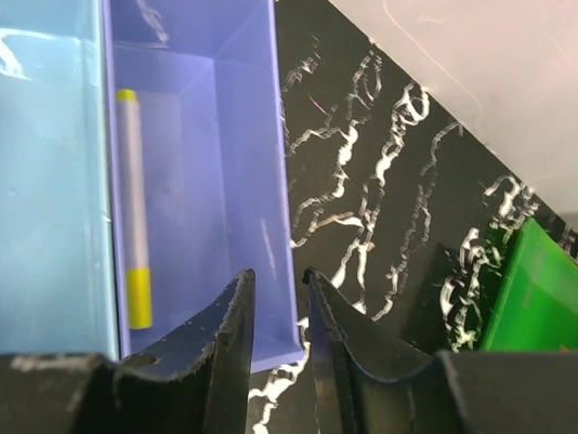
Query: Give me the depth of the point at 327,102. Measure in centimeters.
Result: About 29.3 cm.
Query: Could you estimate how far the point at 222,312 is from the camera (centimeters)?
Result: Estimated at 10.4 cm.
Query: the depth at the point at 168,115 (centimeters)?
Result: Its depth is about 23.9 cm.
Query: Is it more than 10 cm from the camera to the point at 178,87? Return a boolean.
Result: true
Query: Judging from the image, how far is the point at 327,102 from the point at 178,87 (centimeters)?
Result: 10.3 cm or so.
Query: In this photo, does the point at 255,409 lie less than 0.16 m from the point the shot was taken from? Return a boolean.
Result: false
